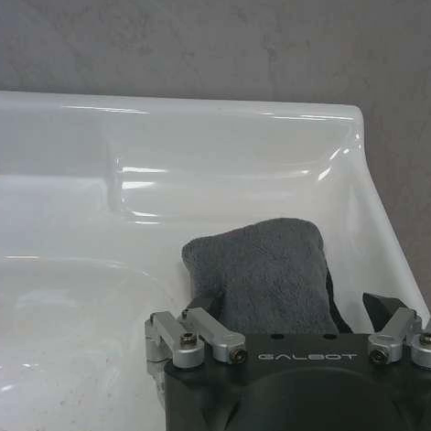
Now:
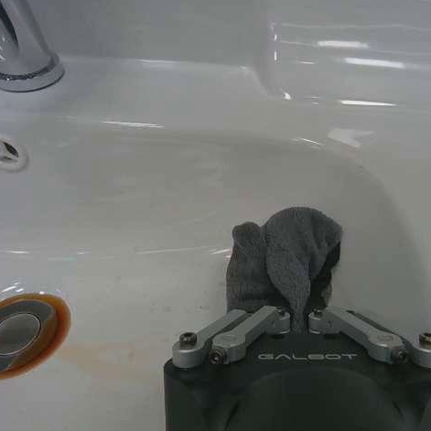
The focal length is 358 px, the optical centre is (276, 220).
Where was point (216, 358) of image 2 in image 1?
on the gripper
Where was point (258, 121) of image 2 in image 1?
[94, 246]
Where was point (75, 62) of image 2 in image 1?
out of view
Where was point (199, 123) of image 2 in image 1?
[34, 253]
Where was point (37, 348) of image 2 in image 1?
out of view
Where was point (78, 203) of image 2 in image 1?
out of view
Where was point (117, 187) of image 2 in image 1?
out of view
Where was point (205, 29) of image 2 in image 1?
[52, 154]
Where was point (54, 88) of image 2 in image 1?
out of view
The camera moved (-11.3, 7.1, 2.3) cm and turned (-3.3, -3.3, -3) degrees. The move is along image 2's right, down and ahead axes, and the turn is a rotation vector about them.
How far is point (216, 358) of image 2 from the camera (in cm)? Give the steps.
Same point in image 1: it moves with the camera, so can't triangulate
Estimated depth: about 11.7 cm
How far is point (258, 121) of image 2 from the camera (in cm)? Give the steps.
Same point in image 1: (94, 246)
Lens distortion: small
Without the rotation = (94, 246) rotated by (3.3, 3.3, 3) degrees = (119, 216)
Shift in x = 119 - 258 = -139 px
Pixels from centre = 119 - 276 = -157 px
Depth = (focal length * move right - pixels from centre * move ahead) / shift = (358 * (-11.3) - (-157) * 2.3) / (-139) = (-4045.4 - (-361.1)) / (-139) = -3684.3 / (-139) = 26.5 cm
